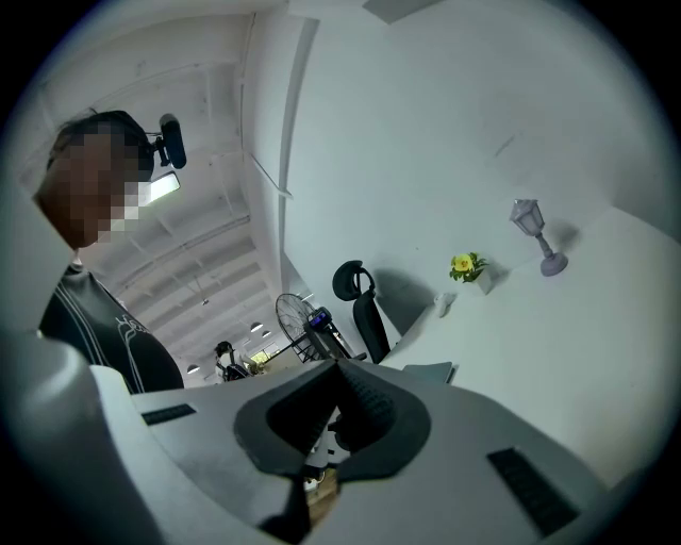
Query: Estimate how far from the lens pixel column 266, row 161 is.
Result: 46.6 in.
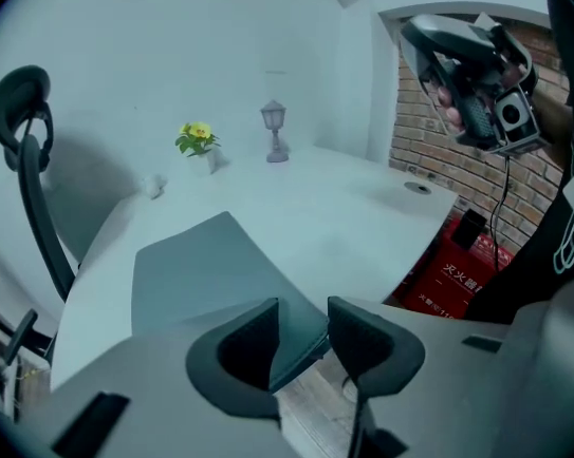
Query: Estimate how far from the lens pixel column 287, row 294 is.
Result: 5.4 in.
